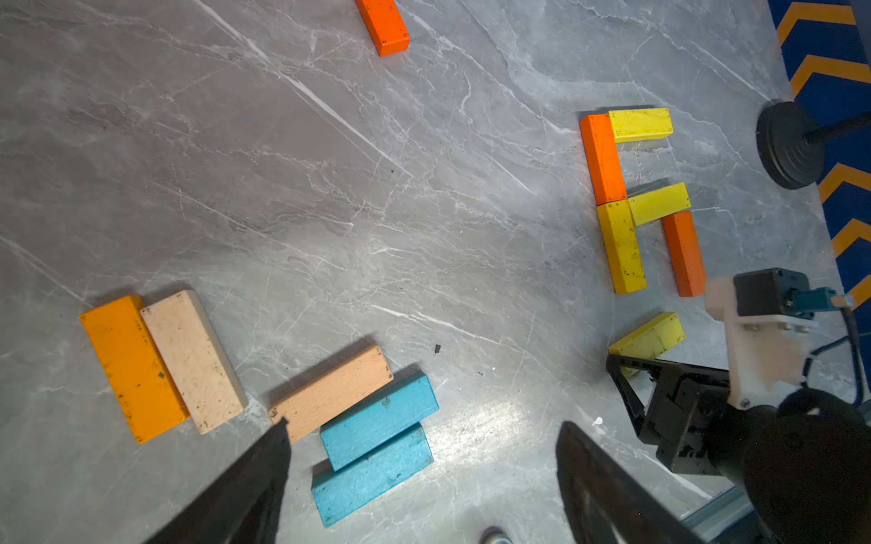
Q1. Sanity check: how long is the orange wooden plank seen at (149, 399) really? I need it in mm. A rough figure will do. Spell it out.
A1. Eighty-six millimetres.

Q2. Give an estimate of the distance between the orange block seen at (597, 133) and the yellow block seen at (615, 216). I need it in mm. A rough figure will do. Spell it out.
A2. Eighty-six millimetres.

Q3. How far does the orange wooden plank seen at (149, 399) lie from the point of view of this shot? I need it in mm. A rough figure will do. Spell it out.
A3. One hundred ninety-eight millimetres.

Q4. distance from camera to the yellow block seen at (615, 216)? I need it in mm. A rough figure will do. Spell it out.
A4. Three hundred nineteen millimetres.

